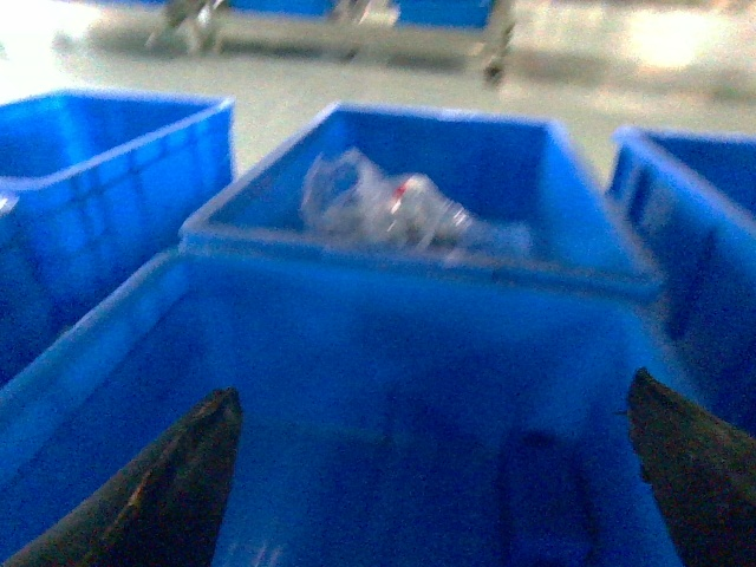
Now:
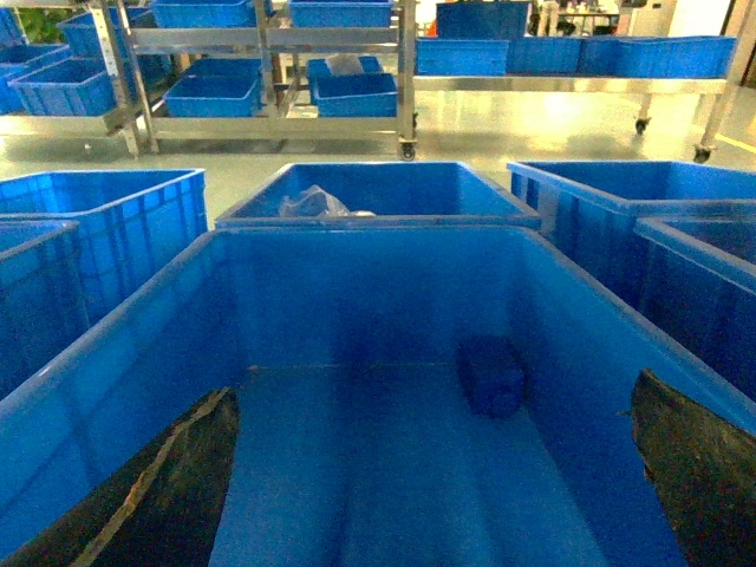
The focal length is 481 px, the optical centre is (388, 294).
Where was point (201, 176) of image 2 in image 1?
[227, 110]
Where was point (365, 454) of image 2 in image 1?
out of view
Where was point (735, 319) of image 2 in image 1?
out of view
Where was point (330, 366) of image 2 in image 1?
[328, 432]
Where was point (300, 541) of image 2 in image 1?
out of view
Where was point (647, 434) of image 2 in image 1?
on the gripper
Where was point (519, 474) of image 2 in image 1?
out of view
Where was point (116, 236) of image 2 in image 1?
[93, 207]
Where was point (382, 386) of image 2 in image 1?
[390, 482]
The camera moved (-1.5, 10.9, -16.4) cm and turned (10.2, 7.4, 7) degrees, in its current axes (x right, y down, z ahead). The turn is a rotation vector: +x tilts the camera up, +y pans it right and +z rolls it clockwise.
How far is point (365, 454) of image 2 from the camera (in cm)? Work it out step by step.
Match in image 1: out of view, so can't triangulate
Depth ≈ 40.7 cm
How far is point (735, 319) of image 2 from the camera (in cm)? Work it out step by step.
Match in image 1: out of view, so can't triangulate
Depth ≈ 36.1 cm
